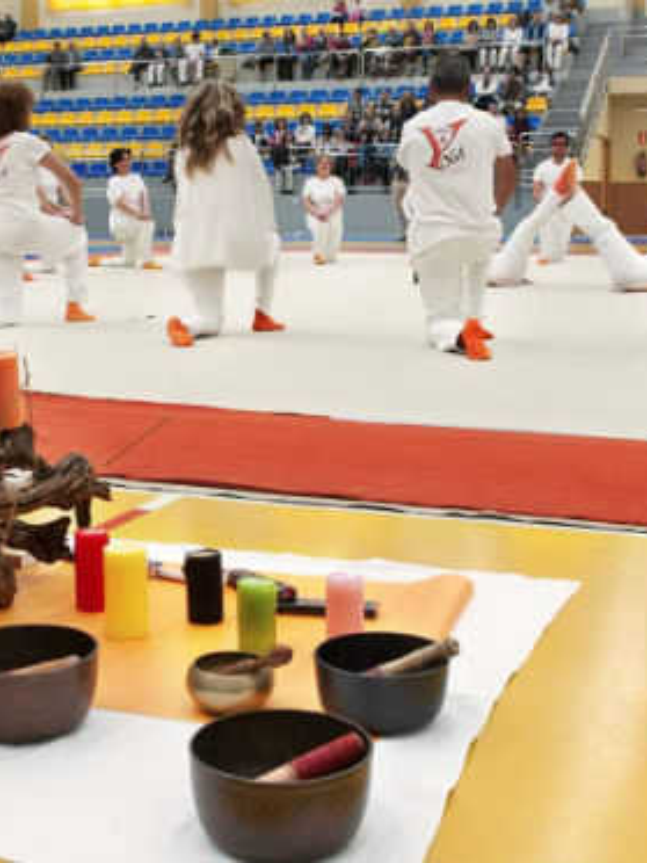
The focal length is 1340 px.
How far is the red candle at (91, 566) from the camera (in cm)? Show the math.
Edge pixels: (92, 528), (89, 613)
Real size ≈ 17.0 cm
Apparent size = sqrt((92 - 89)^2 + (613 - 528)^2) = 85 px
Distance = focal length * real size / apparent size = 1340 * 17.0 / 85 = 268.0 cm
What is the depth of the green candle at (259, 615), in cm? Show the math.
Edge pixels: (256, 576), (256, 653)
Real size ≈ 13.4 cm
Apparent size = 653 - 576 = 77 px
Distance = focal length * real size / apparent size = 1340 * 13.4 / 77 = 233.2 cm
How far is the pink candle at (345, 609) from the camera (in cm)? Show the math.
Edge pixels: (343, 572), (343, 634)
Real size ≈ 11.0 cm
Apparent size = 634 - 572 = 62 px
Distance = focal length * real size / apparent size = 1340 * 11.0 / 62 = 237.7 cm
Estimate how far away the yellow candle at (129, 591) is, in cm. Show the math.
Edge pixels: (125, 542), (127, 640)
Real size ≈ 18.0 cm
Apparent size = sqrt((127 - 125)^2 + (640 - 542)^2) = 98 px
Distance = focal length * real size / apparent size = 1340 * 18.0 / 98 = 246.1 cm
